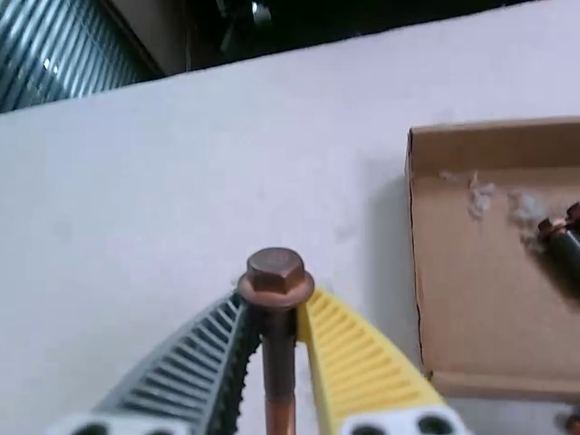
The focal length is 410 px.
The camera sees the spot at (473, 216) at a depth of 28 cm.
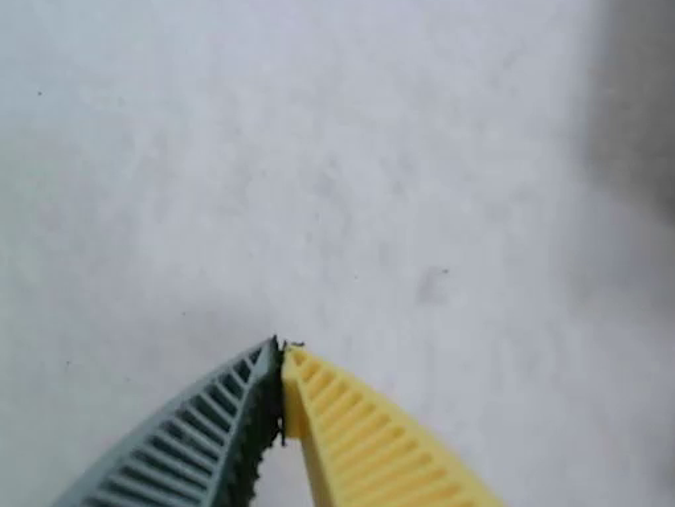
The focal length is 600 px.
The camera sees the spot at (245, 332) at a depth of 16 cm.
